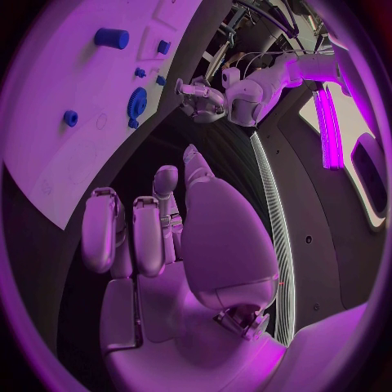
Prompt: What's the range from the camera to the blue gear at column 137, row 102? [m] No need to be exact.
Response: 0.18 metres.

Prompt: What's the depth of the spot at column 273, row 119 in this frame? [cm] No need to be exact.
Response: 201 centimetres.

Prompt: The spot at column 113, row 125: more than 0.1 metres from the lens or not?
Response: Yes.

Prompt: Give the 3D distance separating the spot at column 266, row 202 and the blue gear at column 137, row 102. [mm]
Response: 1868 millimetres.

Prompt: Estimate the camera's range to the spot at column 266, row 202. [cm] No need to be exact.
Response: 153 centimetres.

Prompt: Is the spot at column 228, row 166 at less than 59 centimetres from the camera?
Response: No.

